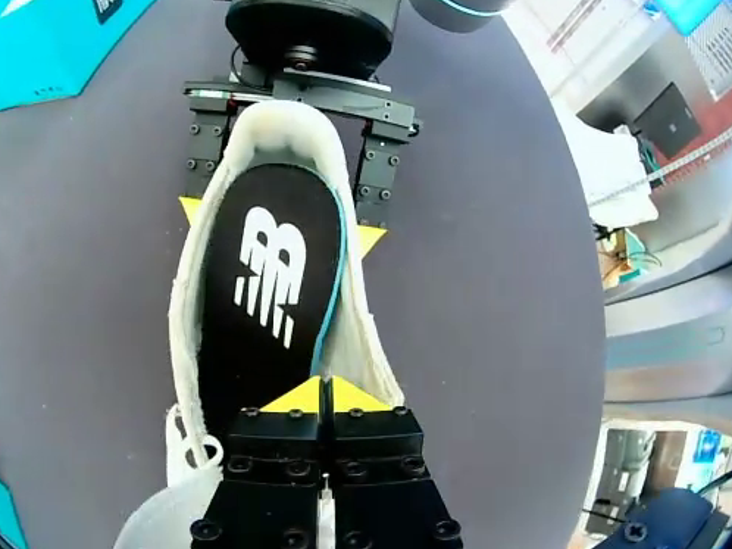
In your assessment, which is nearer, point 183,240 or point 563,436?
point 183,240

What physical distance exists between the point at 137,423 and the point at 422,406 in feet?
0.67

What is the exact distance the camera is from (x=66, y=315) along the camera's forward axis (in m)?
0.15

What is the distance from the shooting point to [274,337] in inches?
4.22

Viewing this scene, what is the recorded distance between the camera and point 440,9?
20.8cm

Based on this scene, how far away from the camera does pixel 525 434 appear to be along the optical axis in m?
0.24

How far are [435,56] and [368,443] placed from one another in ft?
1.40

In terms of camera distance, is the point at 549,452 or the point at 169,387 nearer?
the point at 169,387

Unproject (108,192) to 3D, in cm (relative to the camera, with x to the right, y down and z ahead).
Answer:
(-20.1, -6.4, 17.6)

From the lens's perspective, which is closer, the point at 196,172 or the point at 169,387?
the point at 196,172

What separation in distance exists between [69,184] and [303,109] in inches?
9.12

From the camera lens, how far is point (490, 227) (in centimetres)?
27.6

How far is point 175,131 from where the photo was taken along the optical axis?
20.4cm

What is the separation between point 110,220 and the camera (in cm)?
17.4

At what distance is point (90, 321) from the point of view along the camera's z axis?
154mm

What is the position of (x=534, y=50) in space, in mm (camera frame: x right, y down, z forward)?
(1762, -2135, 2144)

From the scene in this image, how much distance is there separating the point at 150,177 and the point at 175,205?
37 mm

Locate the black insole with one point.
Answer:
(266, 289)
